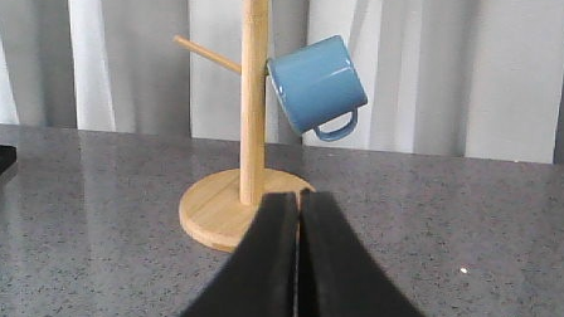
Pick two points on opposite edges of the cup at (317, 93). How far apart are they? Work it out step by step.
Real size: about 6.6 cm
Endpoints: (282, 107), (358, 79)
Size in the image = sqrt((358 - 282)^2 + (107 - 79)^2) = 81 px
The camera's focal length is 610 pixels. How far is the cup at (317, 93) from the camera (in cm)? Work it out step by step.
Depth = focal length * real size / size in the image = 610 * 6.6 / 81 = 49.7 cm
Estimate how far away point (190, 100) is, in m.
0.730
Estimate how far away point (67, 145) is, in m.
0.676
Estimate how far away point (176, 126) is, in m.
0.738
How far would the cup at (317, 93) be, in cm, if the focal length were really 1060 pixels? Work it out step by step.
Depth = focal length * real size / size in the image = 1060 * 6.6 / 81 = 86.4 cm
